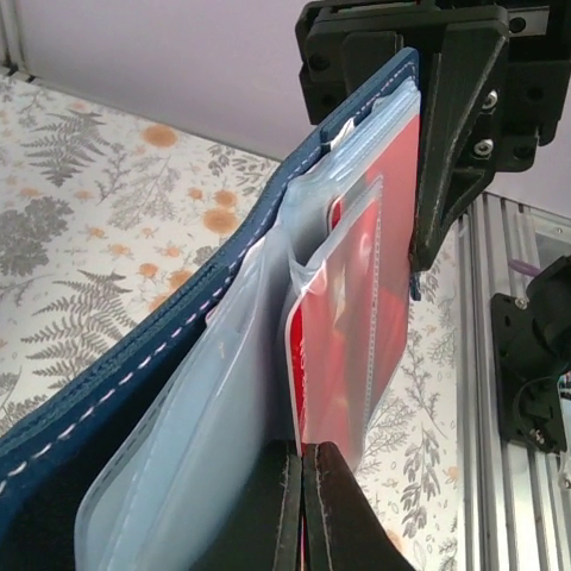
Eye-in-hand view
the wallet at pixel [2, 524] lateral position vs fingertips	left 3.3 cm
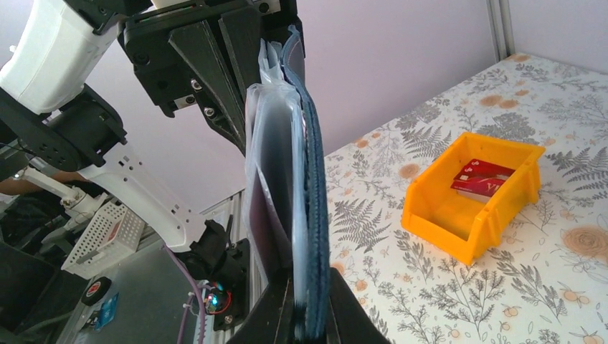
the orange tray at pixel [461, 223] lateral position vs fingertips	right 22.6 cm
